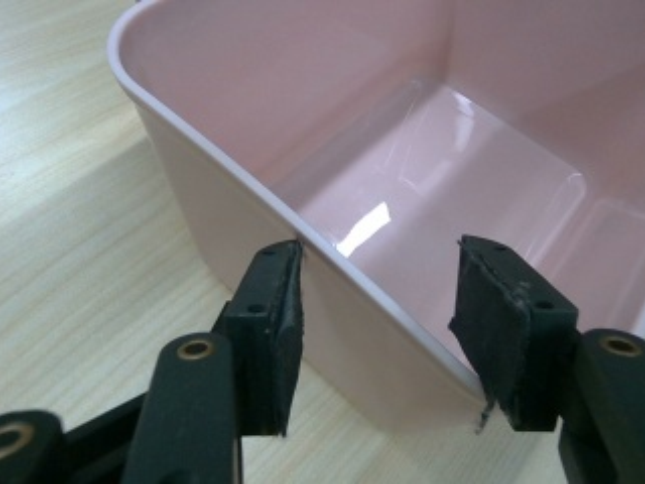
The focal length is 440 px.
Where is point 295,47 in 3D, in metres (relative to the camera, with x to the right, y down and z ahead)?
(-0.012, -0.091, 0.205)

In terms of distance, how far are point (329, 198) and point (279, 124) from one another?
0.050 metres

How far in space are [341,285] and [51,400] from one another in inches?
6.73

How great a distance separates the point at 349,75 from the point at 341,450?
0.647 feet

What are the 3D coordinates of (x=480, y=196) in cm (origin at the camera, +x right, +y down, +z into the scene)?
(9.5, -2.7, 25.7)

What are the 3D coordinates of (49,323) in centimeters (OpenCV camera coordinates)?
(-13.0, 3.9, 21.5)

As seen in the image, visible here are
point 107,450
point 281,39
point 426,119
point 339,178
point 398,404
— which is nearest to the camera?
point 107,450

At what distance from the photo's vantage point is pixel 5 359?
8.12 inches

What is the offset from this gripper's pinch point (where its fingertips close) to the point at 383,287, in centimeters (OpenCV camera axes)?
(1.7, 1.6, 11.4)

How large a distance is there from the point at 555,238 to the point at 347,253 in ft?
0.402

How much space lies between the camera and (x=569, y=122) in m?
0.256

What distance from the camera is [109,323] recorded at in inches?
8.51

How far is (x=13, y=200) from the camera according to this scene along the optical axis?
0.246 meters

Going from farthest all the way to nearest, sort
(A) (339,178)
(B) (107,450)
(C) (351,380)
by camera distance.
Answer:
1. (A) (339,178)
2. (C) (351,380)
3. (B) (107,450)

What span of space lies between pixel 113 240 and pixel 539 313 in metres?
0.223

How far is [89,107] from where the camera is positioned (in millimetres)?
281

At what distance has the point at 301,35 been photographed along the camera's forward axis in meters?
0.204

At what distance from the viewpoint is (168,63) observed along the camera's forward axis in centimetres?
15.8

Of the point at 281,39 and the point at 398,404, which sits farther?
the point at 281,39

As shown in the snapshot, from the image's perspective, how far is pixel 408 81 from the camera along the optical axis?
29.4cm

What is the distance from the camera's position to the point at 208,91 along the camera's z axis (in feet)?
0.597

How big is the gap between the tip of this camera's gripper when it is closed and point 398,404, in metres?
0.057

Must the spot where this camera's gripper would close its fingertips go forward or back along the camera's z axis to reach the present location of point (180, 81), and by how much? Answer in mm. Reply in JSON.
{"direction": "forward", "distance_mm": 56}

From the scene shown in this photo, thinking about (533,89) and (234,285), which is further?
(533,89)

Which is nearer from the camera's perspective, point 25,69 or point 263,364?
point 263,364

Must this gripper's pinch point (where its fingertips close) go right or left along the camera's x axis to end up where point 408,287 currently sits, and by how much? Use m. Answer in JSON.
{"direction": "right", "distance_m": 0.030}

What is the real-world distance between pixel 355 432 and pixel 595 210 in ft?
0.624
